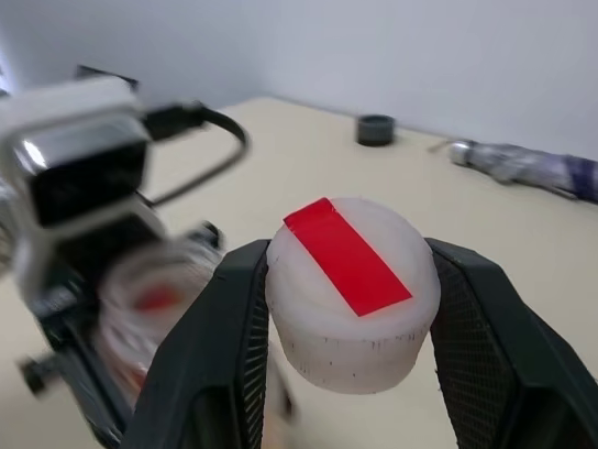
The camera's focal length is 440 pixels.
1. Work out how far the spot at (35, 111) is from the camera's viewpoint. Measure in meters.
0.141m
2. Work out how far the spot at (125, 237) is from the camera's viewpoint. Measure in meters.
0.185m
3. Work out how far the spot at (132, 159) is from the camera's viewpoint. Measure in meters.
0.157m
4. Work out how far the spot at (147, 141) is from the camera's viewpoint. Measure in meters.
0.154m
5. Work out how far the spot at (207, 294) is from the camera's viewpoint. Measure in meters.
0.075m
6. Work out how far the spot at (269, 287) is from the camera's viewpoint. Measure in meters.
0.085m
